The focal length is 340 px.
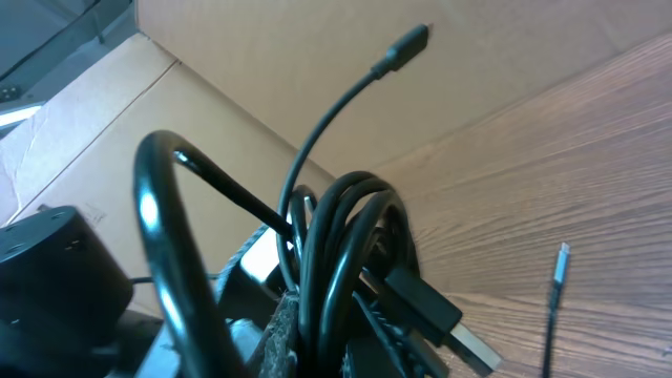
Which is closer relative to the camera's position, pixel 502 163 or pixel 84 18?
pixel 502 163

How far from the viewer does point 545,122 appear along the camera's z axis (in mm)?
533

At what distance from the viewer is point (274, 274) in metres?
0.178

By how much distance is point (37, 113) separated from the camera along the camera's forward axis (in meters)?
0.873

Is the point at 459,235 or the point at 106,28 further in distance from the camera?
the point at 106,28

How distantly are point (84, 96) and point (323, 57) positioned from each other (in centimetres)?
69.3

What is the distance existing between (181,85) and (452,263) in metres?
0.930

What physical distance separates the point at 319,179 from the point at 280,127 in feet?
0.722

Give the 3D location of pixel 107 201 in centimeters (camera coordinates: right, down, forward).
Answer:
(-59.3, 3.7, 89.0)

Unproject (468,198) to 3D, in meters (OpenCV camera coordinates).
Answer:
(0.230, 0.020, 0.577)

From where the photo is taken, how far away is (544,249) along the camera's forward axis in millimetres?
409

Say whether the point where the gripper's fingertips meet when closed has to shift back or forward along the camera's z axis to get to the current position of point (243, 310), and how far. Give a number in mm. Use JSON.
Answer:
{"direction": "forward", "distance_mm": 85}

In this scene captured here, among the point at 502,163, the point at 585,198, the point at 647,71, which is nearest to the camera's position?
the point at 585,198

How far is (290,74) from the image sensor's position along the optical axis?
0.829 m

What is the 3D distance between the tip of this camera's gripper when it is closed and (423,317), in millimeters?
43

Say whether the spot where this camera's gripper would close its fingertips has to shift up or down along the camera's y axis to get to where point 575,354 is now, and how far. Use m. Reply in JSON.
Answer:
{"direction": "down", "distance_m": 0.124}

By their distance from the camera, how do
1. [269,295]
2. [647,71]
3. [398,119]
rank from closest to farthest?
1. [269,295]
2. [647,71]
3. [398,119]

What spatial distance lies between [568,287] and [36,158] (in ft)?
3.666

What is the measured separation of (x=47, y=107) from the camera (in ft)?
2.907

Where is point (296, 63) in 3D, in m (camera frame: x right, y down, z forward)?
(-0.085, -0.286, 0.789)

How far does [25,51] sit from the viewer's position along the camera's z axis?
2836 mm

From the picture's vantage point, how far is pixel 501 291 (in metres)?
0.423

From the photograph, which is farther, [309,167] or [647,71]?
[309,167]

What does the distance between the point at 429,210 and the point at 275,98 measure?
0.527 meters

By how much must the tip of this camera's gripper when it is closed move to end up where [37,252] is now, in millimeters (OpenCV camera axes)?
(-131, -6, 55)

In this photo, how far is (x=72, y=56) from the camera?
3.079 m

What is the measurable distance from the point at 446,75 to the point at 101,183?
88.6 cm
